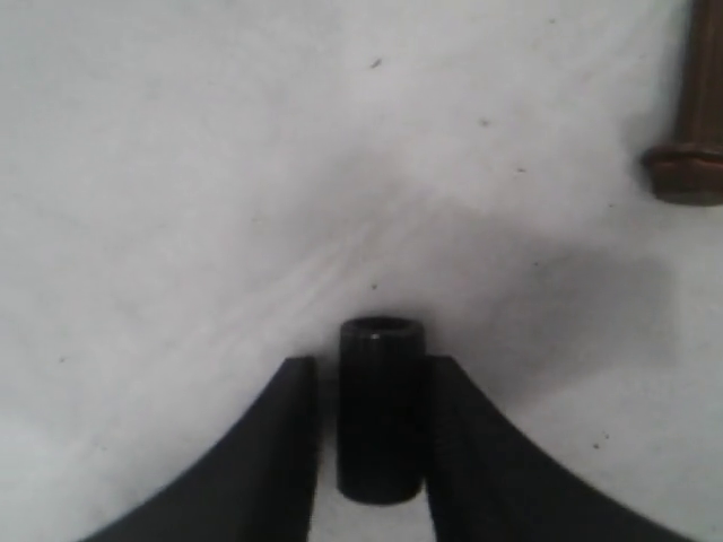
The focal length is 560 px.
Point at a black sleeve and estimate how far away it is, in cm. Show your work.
Location: (382, 407)
Edge pixels: (380, 505), (383, 316)
Apparent size = √((383 − 380)² + (505 − 316)²) = 189 px
Real size ≈ 3.7 cm
Distance from the camera = focal length × real size ÷ apparent size = 560 × 3.7 ÷ 189 = 11.0 cm
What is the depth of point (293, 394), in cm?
9.7
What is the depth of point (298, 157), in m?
0.122
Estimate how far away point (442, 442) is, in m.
0.095
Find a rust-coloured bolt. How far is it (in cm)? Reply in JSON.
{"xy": [685, 176], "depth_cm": 11.2}
